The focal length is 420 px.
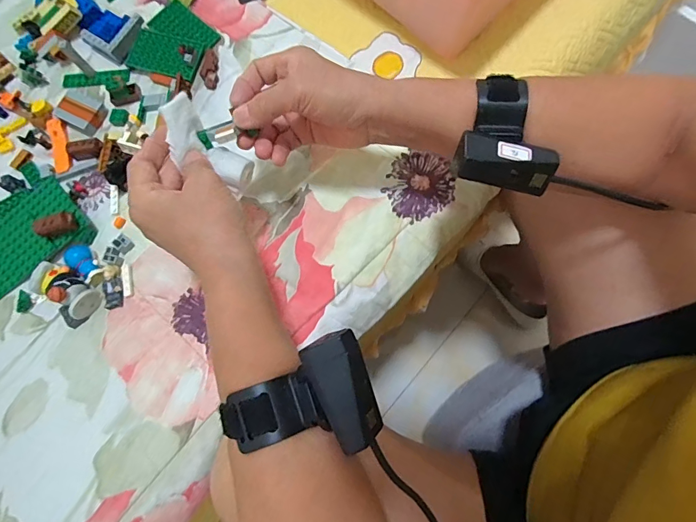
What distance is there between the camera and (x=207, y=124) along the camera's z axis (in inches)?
17.84

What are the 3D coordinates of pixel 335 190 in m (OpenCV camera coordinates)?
(-0.013, -0.070, 0.417)

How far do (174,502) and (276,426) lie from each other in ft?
0.66

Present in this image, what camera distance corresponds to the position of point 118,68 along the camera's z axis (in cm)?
48.5

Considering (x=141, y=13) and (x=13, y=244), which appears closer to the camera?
(x=13, y=244)

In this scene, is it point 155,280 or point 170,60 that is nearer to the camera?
point 155,280

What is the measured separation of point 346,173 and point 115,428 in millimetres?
317

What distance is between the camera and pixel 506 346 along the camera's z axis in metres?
0.81

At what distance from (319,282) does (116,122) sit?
0.970 ft

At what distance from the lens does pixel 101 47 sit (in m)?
0.47

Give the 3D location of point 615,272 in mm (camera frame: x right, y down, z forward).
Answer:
(251, 11, 392)

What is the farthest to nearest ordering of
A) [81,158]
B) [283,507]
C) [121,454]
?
[81,158] → [121,454] → [283,507]

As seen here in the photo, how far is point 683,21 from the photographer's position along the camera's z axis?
29.54 inches

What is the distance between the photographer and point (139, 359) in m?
0.39

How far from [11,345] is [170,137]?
0.27m

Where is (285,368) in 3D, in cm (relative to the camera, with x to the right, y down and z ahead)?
(-3.9, 6.8, 26.4)

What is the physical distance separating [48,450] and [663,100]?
0.57 m

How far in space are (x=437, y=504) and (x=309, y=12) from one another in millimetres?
514

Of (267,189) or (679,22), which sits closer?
(267,189)

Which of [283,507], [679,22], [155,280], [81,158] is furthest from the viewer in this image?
[679,22]

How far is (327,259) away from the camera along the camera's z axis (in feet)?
1.33

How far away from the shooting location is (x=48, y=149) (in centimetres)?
46.4

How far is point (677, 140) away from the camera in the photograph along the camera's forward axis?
0.29 metres
